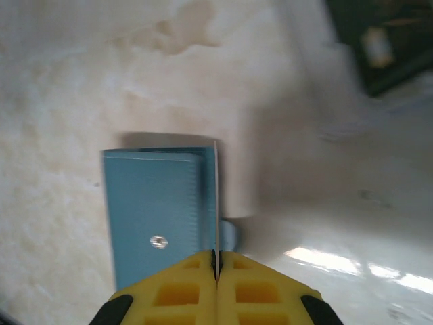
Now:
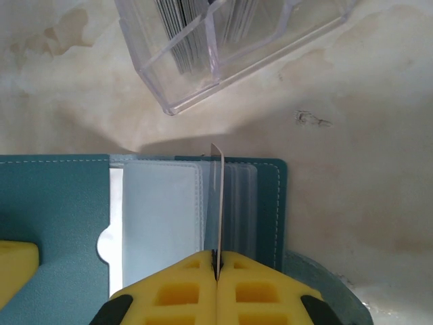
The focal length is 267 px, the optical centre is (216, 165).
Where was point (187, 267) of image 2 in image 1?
on the gripper
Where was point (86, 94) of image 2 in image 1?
[211, 102]
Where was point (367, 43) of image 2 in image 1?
out of view
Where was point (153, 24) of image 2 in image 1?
[308, 23]
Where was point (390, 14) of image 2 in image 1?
out of view
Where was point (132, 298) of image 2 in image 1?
on the gripper
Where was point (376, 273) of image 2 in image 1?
out of view
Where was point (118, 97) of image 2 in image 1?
[254, 110]
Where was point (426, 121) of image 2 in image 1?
out of view
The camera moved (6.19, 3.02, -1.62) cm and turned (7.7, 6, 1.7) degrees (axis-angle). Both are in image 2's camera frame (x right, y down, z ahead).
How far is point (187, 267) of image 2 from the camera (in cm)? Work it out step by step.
In image 1: it moves with the camera, so can't triangulate
Depth ~ 7.8 cm
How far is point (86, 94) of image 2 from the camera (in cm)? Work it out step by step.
In image 1: (211, 102)
Lens distortion: small
With the camera's turn undone = (211, 102) rotated by (-7.7, -6, -1.7) degrees = (182, 139)
Shift in x = 182 - 86 = 96 px
Pixels from centre = 182 - 216 = -34 px
Depth = (focal length * move right - pixels from centre * move ahead) / shift = (267 * 6.19 - (-34) * (-1.62)) / 96 = (1652.73 - 55.08) / 96 = 1597.65 / 96 = 16.6 cm
